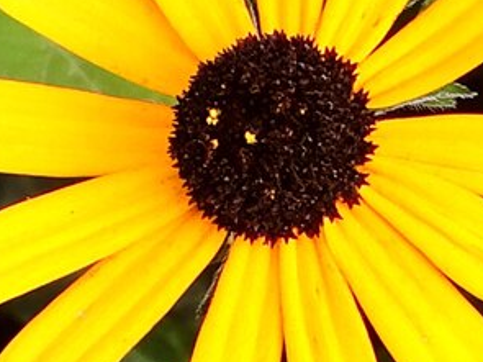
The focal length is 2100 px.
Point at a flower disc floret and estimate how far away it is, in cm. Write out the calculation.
Position in the image: (272, 136)
Edge pixels: (233, 233), (311, 40)
Size in the image = √((311 − 233)² + (233 − 40)²) = 208 px
True size ≈ 1.6 cm
Depth = focal length × true size ÷ size in the image = 2100 × 1.6 ÷ 208 = 16.2 cm
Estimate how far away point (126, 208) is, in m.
0.163
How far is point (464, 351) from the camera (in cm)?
15.8
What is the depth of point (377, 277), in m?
0.163
